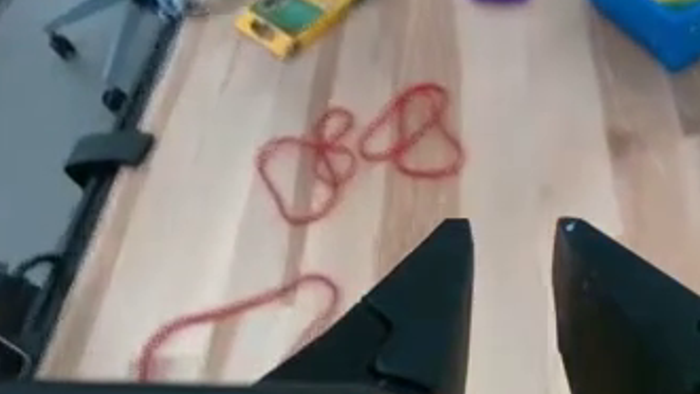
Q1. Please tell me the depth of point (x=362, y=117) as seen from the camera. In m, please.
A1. 0.454 m.

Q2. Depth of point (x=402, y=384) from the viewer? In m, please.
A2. 0.059 m.

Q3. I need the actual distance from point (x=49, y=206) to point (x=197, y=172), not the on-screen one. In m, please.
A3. 1.392 m.

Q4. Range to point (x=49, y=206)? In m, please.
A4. 1.725 m.

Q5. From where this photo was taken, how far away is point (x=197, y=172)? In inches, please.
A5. 18.4 in.

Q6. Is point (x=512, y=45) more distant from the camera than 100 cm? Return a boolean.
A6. False

